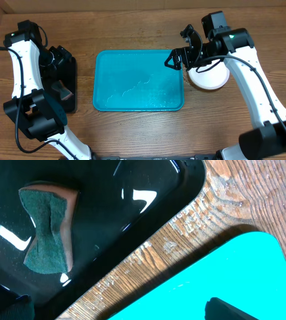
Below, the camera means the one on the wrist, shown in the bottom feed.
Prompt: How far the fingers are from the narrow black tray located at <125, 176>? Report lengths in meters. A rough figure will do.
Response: 0.14

